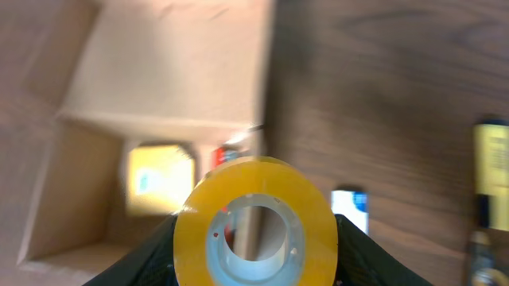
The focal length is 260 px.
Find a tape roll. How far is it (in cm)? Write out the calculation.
Location: (255, 181)
Edge pixels: (177, 220), (335, 222)
Size in pixels = √((335 − 177)² + (222 − 220)²) = 158 px
True size ≈ 4.8 cm
Distance from the camera = focal length × true size ÷ size in pixels = 260 × 4.8 ÷ 158 = 7.9 cm
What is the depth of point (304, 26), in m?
0.336
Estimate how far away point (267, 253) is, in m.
0.290
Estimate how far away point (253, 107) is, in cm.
22.1
